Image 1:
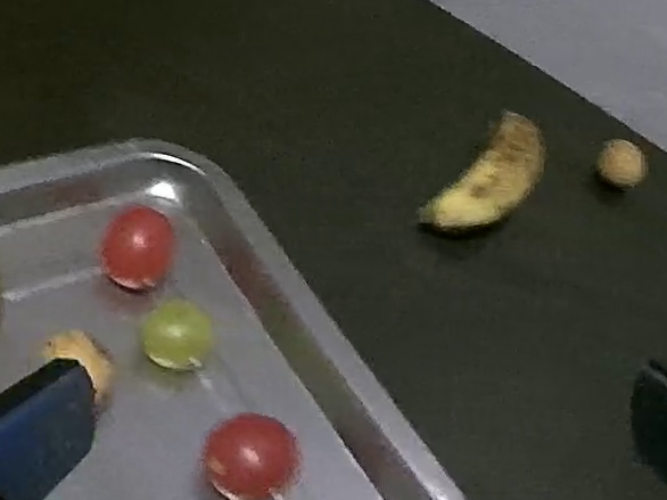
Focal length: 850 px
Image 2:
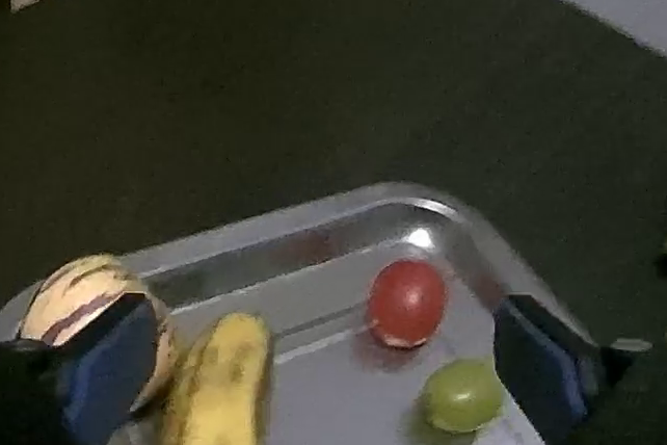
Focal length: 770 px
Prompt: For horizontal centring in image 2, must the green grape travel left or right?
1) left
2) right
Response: 1

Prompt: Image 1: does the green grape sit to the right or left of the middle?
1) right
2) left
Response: 2

